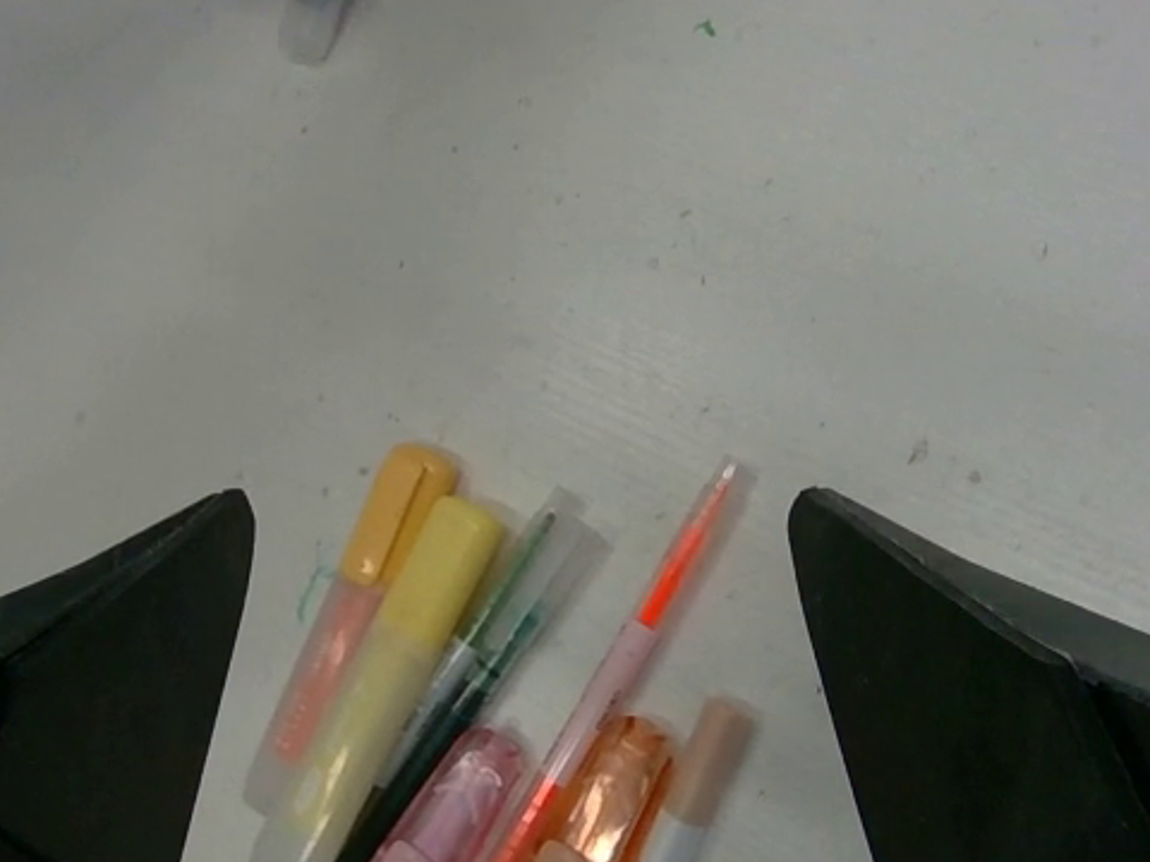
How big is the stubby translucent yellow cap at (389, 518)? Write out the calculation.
Actual span ≈ 4.6 cm
Opposite edges: (351, 578), (435, 450)
Apparent span = sqrt((435 - 351)^2 + (578 - 450)^2) = 153 px
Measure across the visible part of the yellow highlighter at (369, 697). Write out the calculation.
Actual span ≈ 2.1 cm
Opposite edges: (342, 683), (408, 717)
Apparent span = sqrt((408 - 342)^2 + (717 - 683)^2) = 74 px
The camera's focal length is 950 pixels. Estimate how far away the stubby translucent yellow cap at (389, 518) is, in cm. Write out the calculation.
Distance = focal length * actual span / apparent span = 950 * 4.6 / 153 = 28.6 cm
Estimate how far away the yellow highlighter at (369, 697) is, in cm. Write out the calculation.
Distance = focal length * actual span / apparent span = 950 * 2.1 / 74 = 27.0 cm
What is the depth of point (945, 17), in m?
0.286
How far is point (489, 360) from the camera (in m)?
0.308
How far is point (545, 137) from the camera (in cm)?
32.7
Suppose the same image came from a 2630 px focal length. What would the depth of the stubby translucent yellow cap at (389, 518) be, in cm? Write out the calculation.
Distance = focal length * actual span / apparent span = 2630 * 4.6 / 153 = 79.1 cm
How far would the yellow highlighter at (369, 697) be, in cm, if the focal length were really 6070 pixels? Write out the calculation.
Distance = focal length * actual span / apparent span = 6070 * 2.1 / 74 = 172.3 cm
